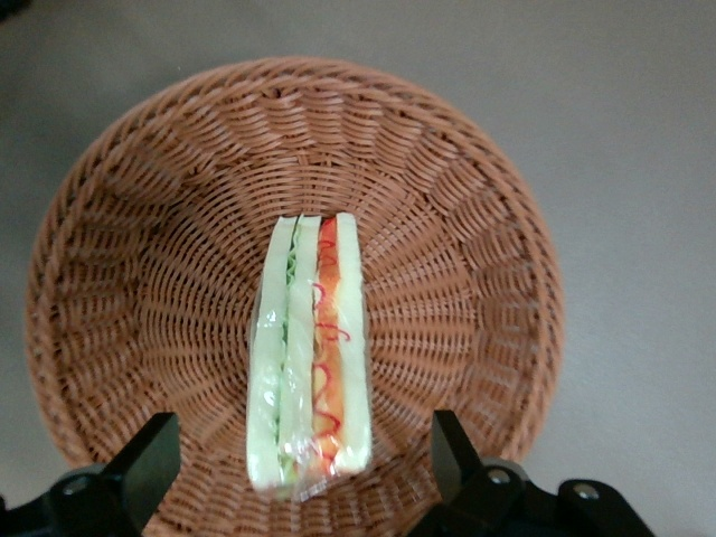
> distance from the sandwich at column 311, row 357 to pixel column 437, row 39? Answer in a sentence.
I get 21.3 centimetres.
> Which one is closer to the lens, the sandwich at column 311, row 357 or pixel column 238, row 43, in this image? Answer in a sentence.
It looks like the sandwich at column 311, row 357 is nearer.
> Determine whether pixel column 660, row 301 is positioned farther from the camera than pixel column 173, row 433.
yes
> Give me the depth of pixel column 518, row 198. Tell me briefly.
Estimated at 23.8 centimetres.
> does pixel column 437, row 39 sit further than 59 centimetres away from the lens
no
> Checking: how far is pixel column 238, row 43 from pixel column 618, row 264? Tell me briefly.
Roughly 28.9 centimetres.
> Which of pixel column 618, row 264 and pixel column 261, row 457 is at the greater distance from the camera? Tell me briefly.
Probably pixel column 618, row 264.
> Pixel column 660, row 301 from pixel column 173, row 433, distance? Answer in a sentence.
It's about 31.4 centimetres.
